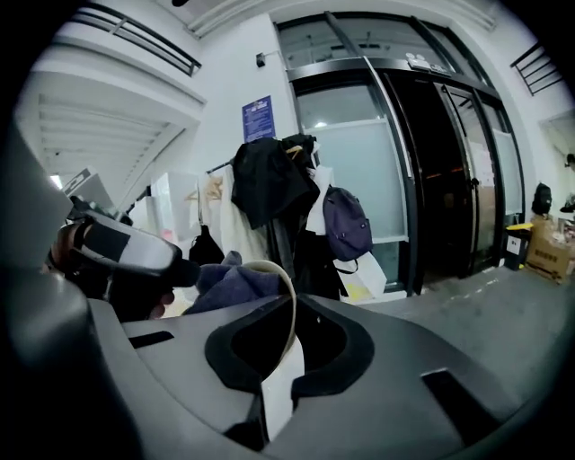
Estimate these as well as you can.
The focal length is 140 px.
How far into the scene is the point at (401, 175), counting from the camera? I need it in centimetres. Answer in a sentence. The point at (401, 175) lies at roughly 105.4 centimetres from the camera.
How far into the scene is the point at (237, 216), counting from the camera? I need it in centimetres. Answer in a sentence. The point at (237, 216) lies at roughly 76.6 centimetres from the camera.
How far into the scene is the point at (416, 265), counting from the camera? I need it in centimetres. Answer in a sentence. The point at (416, 265) lies at roughly 108.3 centimetres from the camera.
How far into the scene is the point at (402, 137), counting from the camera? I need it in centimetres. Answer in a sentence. The point at (402, 137) lies at roughly 90.8 centimetres from the camera.
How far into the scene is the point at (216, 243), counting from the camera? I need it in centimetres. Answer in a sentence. The point at (216, 243) lies at roughly 112.3 centimetres from the camera.
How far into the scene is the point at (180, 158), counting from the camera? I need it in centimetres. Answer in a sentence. The point at (180, 158) lies at roughly 128.3 centimetres from the camera.
